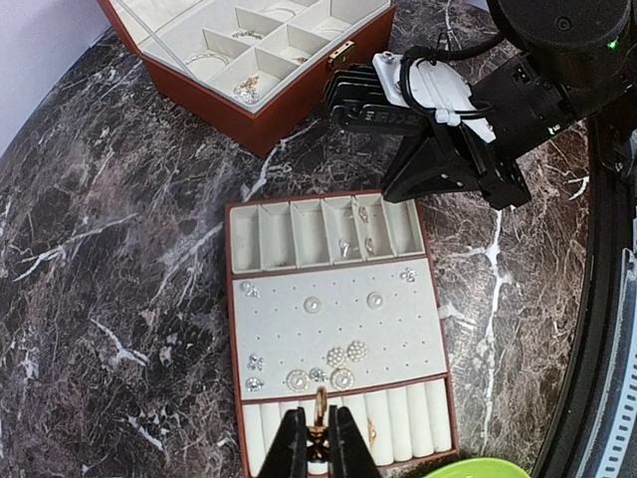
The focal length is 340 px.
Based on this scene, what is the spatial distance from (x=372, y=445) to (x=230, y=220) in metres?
0.20

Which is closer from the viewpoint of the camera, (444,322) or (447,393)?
(447,393)

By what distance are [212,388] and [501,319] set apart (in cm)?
24.3

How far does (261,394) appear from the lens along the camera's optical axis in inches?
8.60

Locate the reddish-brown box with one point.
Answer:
(299,105)

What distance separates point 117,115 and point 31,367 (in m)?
0.29

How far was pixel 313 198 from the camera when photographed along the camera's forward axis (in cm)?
27.3

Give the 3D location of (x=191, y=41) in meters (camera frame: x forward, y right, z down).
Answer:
(0.332, -0.136, -0.229)

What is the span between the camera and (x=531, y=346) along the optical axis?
0.802 ft

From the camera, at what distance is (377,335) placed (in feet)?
0.76

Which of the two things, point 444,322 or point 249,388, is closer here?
point 249,388

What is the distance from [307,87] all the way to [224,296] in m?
0.20

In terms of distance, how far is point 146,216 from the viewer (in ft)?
0.95

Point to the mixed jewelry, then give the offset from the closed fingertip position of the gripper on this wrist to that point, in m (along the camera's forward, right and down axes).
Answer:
(342, 378), offset (0.129, 0.020, 0.041)

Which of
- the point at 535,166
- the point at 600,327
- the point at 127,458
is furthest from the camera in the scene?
the point at 535,166

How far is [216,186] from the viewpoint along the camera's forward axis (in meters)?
0.30

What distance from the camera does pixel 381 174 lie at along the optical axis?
0.989ft

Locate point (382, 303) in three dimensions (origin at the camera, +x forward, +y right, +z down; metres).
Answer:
(0.239, 0.052, 0.045)

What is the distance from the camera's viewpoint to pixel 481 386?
0.24 m
